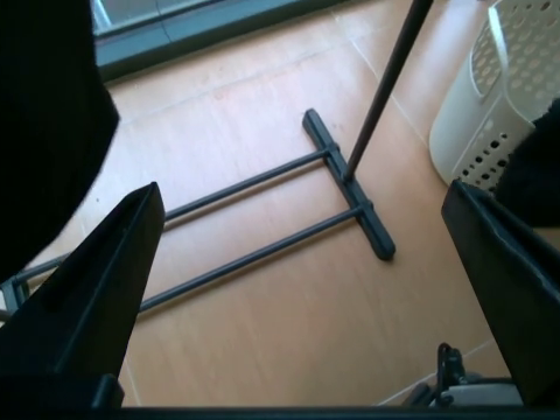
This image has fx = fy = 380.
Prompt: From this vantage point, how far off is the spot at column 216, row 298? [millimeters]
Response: Around 798 mm.

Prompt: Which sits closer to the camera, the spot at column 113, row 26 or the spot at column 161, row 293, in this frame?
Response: The spot at column 161, row 293 is nearer.

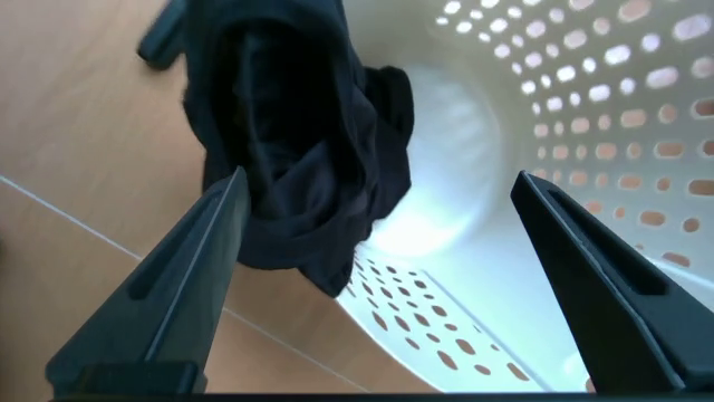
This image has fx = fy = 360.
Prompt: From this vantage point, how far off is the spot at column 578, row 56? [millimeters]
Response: Around 412 mm.

